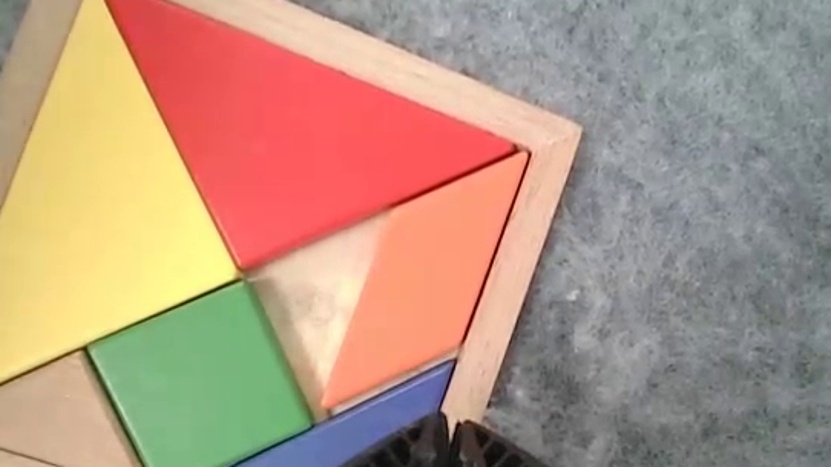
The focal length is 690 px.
Would you mind estimating how wide the green square is (cm)?
=> 3.5 centimetres
Between the red triangle at column 289, row 130 and the yellow triangle at column 95, row 236, how far is it (cm)?
=> 4.6 centimetres
Depth of the yellow triangle at column 95, row 236 from the viewer (cm)?
=> 14.6 centimetres
